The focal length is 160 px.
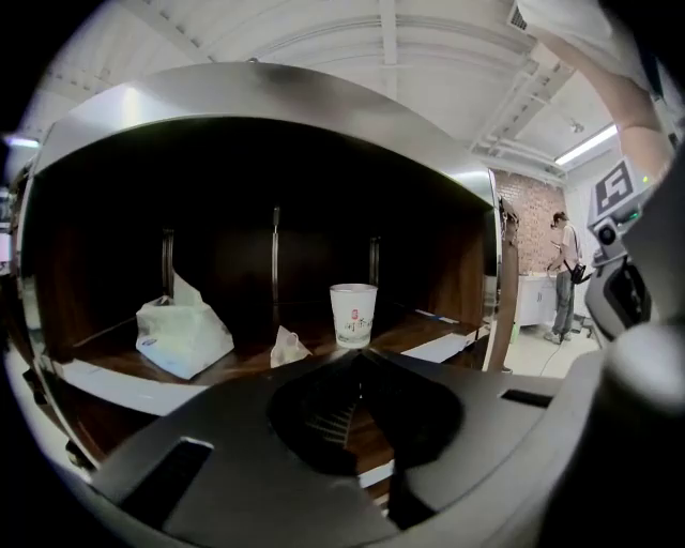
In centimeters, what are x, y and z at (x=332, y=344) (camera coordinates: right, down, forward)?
(-2.2, 10.1, 21.7)

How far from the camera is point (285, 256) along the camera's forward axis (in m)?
0.461

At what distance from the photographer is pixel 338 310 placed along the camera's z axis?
0.682 feet

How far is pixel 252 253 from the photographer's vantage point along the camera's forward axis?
16.58 inches

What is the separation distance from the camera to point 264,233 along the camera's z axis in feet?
1.409

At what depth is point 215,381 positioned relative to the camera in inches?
5.04

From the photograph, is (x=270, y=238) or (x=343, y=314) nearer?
(x=343, y=314)

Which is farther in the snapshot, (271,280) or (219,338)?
(271,280)

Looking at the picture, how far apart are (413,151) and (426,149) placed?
2.4 centimetres

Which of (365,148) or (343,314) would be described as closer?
(365,148)

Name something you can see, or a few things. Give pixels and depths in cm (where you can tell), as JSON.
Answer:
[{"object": "white plastic bag", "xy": [183, 335]}, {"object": "crumpled tissue", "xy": [287, 348]}, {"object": "white paper cup", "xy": [353, 316], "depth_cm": 20.5}, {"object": "dark wooden shelf board", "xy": [428, 335], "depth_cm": 21.9}]

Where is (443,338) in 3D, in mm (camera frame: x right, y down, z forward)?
(145, 99, 213)

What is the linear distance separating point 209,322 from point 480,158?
0.476m

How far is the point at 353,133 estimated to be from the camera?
0.360 feet

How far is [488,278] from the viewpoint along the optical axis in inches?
9.24

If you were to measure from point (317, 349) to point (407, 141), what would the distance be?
10.30 inches

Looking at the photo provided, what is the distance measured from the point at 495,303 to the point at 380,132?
0.313 metres

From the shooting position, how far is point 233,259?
401 millimetres
